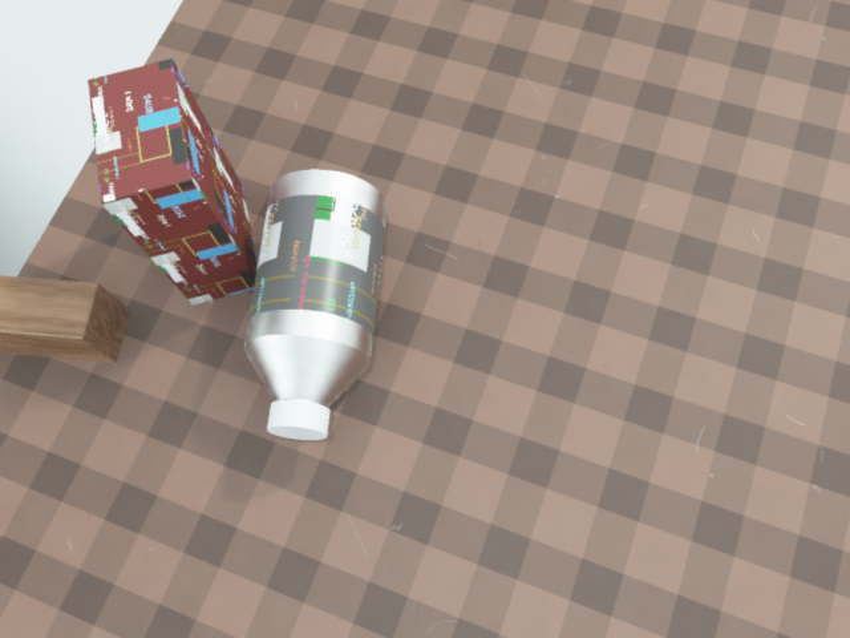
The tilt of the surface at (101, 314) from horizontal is 90 deg.
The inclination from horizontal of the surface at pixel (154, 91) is 0 deg.
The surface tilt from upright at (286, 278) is 75 deg.
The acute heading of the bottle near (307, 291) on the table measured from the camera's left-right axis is 86 deg.
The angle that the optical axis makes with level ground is 68 deg.
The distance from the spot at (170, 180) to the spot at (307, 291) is 3.3 inches.
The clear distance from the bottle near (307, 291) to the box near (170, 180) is 0.3 inches.
